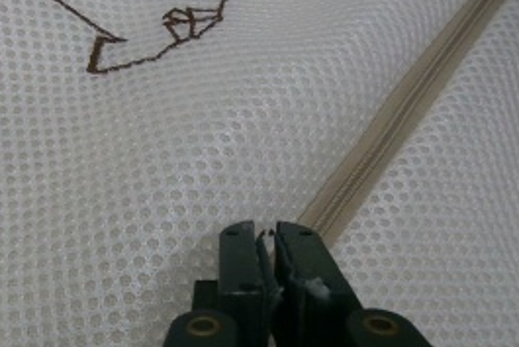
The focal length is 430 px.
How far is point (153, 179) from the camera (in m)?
0.133
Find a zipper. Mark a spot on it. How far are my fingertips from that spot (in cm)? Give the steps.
Where the fingertips would meet: at (267, 255), depth ≈ 11.4 cm
Zipper: at (394, 130), depth ≈ 14.2 cm
Forward = object depth − fingertip depth = 14.2 − 11.4 = 2.8 cm
Right of the fingertips ≈ 4.5 cm
Down from the fingertips ≈ -4.0 cm
Total distance = √(forward² + right² + down²) = √(2.8² + 4.5² + (-4.0)²) = 6.6 cm
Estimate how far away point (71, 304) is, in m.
0.121
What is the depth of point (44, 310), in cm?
12.1
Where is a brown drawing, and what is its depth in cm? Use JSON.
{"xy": [157, 38], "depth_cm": 16.6}
